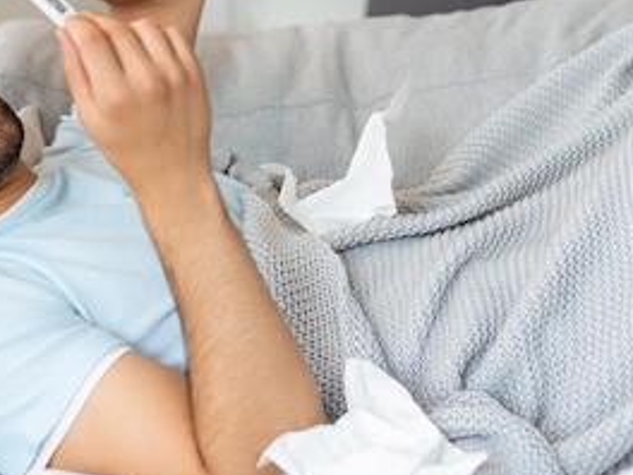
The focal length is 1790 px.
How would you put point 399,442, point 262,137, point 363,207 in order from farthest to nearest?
point 262,137, point 363,207, point 399,442

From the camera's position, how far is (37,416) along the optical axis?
1.54 meters

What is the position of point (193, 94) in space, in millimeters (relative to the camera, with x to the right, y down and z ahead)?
(-102, -119, 1480)

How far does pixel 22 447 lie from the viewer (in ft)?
5.08

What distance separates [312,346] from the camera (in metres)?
1.69

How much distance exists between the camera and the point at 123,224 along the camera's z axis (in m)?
1.78

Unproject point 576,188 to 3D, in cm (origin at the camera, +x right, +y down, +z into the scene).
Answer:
(26, -5, 184)

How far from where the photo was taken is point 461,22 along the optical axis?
2344mm

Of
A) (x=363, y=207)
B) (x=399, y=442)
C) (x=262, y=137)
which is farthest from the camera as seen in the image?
(x=262, y=137)

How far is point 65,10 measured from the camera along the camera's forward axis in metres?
1.61

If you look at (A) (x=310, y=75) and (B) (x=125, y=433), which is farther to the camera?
(A) (x=310, y=75)

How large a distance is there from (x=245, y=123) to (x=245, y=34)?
0.18 metres

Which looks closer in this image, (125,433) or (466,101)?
(125,433)

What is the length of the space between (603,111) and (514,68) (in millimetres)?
351

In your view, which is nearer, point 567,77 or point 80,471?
point 80,471

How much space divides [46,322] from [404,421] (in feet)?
1.08

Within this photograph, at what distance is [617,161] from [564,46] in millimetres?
521

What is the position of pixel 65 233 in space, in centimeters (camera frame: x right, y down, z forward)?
(-25, 0, 174)

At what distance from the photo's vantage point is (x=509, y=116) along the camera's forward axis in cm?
200

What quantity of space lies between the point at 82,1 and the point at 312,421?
2.55 m

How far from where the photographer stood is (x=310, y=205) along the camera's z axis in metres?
1.87

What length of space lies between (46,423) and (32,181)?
39 centimetres

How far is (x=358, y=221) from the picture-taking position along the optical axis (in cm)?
183
